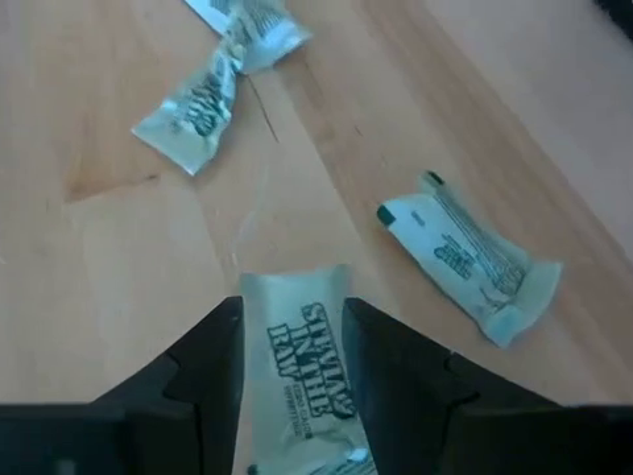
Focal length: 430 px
1. Please find the distance between the pale green-and-white paper sachet at (300, 356) and the gripper's fingertips. Answer in meters. Leave out the unit.
0.02
